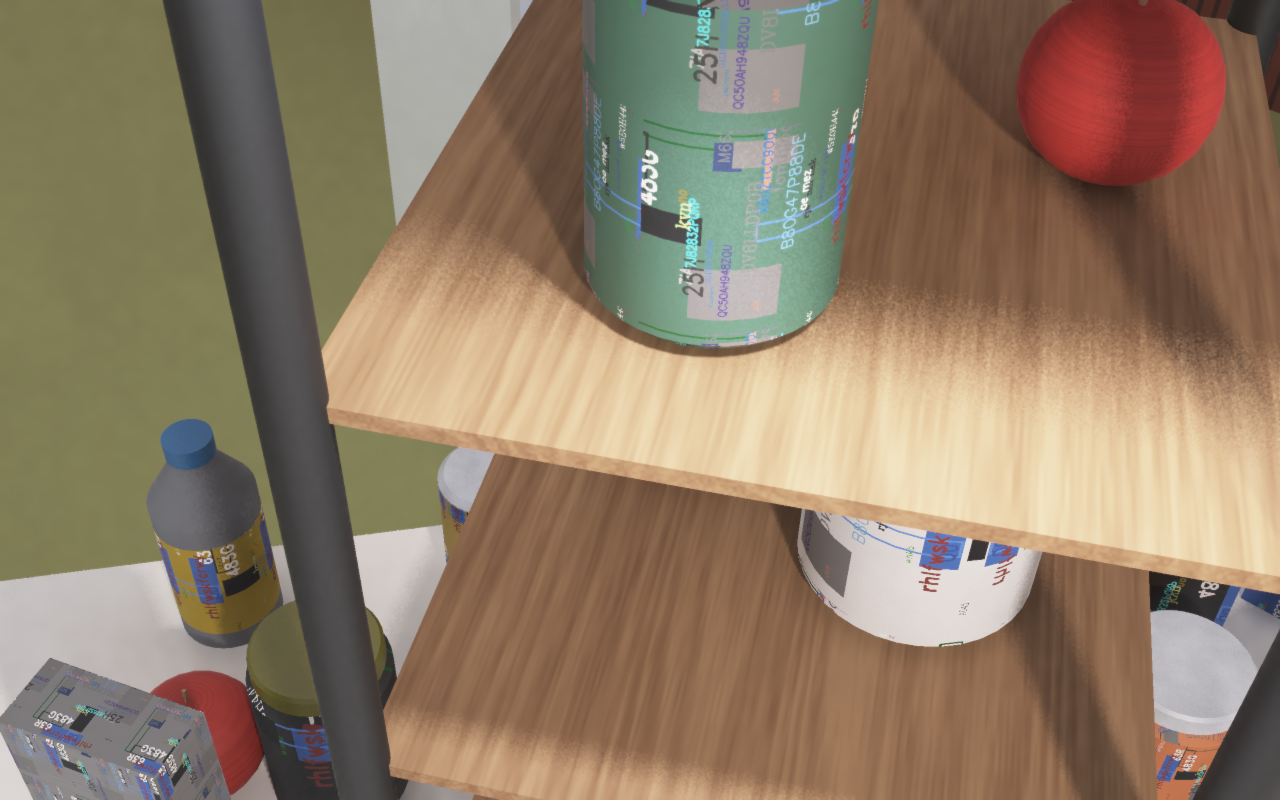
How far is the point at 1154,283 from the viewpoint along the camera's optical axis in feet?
1.377

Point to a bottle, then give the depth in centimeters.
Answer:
[212, 538], 86.8 centimeters

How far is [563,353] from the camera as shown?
392mm

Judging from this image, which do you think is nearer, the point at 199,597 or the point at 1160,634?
the point at 1160,634

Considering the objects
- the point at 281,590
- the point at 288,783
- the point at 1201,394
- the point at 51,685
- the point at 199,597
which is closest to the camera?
the point at 1201,394

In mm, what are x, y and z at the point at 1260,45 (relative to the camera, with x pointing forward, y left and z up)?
(532, -229, 131)

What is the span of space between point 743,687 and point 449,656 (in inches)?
4.18

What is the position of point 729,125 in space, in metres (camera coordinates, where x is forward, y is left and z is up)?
(0.339, -0.021, 0.065)

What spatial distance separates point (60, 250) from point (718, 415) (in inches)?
103.67

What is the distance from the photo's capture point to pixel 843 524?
502 millimetres

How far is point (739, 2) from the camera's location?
1.048 ft

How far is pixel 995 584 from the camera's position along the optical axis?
19.79 inches

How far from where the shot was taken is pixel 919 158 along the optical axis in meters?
0.465

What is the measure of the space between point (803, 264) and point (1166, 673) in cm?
53.9

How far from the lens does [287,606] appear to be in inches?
31.45

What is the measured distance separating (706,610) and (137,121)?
2844 millimetres

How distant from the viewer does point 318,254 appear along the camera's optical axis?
2748 millimetres

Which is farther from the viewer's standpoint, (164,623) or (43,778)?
(164,623)
